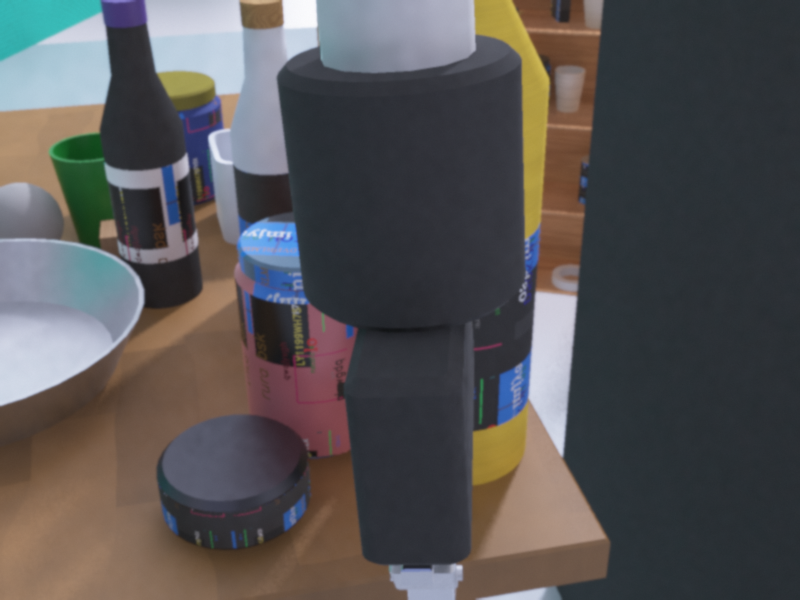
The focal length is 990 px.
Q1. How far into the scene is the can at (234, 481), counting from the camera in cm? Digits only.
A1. 54.0

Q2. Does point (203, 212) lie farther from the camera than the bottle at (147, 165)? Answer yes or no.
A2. Yes

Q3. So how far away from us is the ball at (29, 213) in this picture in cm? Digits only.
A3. 80.5

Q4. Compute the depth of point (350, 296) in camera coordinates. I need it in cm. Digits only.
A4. 27.5

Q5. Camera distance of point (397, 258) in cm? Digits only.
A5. 26.5

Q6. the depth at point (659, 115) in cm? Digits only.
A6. 116.5

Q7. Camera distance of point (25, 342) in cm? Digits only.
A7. 72.4

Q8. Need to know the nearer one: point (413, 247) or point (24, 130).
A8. point (413, 247)

